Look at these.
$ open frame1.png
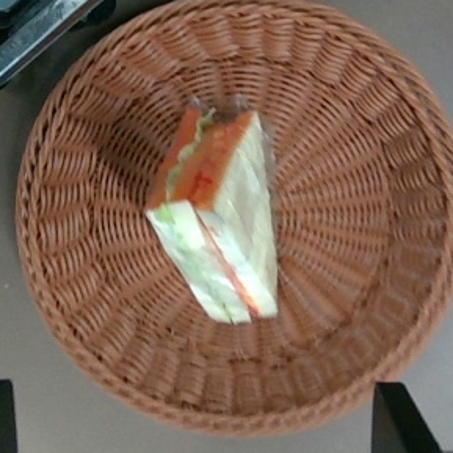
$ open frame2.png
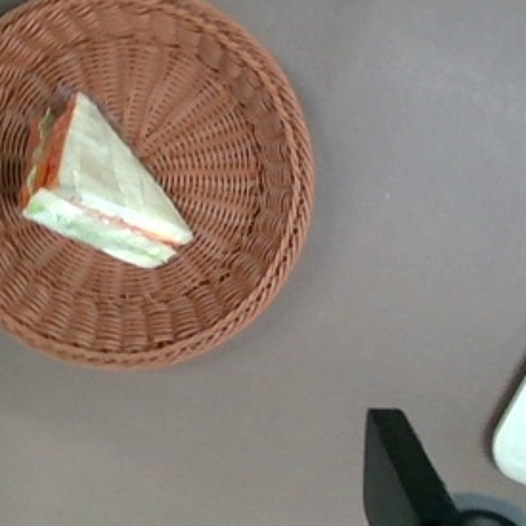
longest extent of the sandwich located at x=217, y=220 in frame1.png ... 6.0 inches
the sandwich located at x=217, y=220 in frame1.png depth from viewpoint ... 12.5 inches
